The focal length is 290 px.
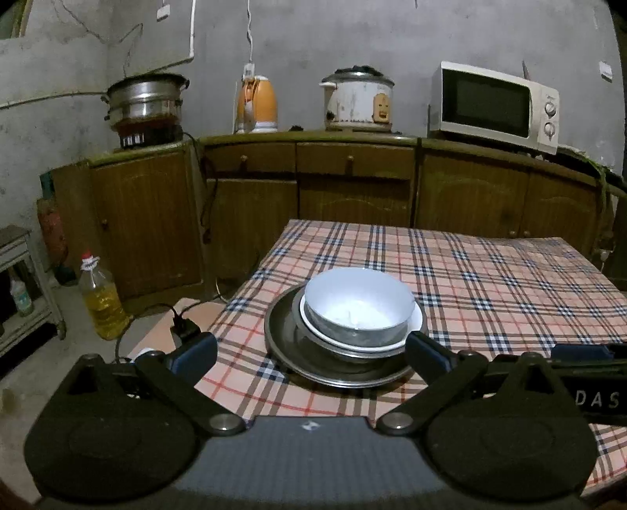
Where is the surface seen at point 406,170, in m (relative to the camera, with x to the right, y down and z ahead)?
(0.271, -0.279, 0.775)

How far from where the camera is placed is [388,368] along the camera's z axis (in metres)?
0.300

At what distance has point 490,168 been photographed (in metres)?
0.709

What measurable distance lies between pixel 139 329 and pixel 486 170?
4.342 feet

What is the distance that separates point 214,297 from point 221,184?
18.70 inches

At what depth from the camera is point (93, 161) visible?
727 mm

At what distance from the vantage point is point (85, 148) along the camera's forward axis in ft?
4.328

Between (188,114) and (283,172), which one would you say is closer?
(283,172)

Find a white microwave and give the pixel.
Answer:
(496, 106)

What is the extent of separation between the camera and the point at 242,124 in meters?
0.940

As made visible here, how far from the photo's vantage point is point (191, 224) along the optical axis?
39.65 inches

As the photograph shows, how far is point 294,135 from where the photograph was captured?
2.706 ft

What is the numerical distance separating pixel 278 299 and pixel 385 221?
58.9 cm

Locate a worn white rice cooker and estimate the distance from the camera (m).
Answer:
[359,102], 0.851 m

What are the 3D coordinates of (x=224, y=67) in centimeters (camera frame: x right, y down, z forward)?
(-44.0, -100.5, 116.2)

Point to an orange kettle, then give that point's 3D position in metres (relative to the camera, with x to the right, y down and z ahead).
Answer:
(257, 104), at (-0.192, -0.567, 0.888)

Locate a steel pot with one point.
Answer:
(145, 102)

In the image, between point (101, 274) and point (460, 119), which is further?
point (101, 274)

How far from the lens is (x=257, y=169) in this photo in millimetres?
897

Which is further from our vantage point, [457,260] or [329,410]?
[457,260]

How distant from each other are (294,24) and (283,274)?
1.250m
